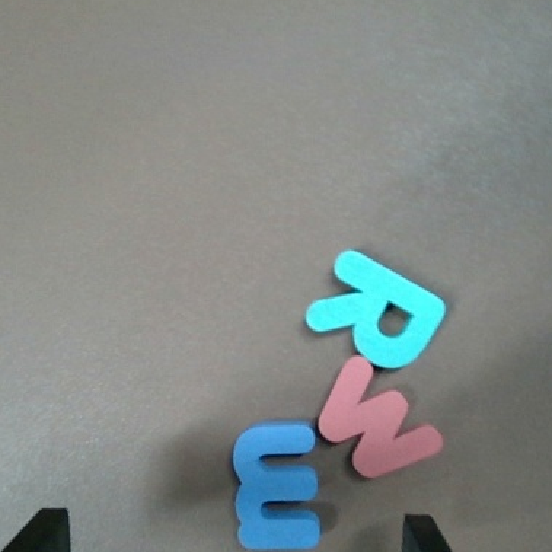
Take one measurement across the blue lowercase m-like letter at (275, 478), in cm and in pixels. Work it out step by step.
Real size ~ 3.7 cm
Edges: (272, 421), (280, 548)
Apparent size = sqrt((280 - 272)**2 + (548 - 421)**2) = 127 px
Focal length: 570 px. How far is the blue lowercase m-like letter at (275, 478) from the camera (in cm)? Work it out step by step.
Depth = focal length * real size / apparent size = 570 * 3.7 / 127 = 16.6 cm
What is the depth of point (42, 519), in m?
0.140
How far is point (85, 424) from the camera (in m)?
0.178
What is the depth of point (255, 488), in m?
0.165
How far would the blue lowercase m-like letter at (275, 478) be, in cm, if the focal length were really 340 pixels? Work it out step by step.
Depth = focal length * real size / apparent size = 340 * 3.7 / 127 = 9.9 cm
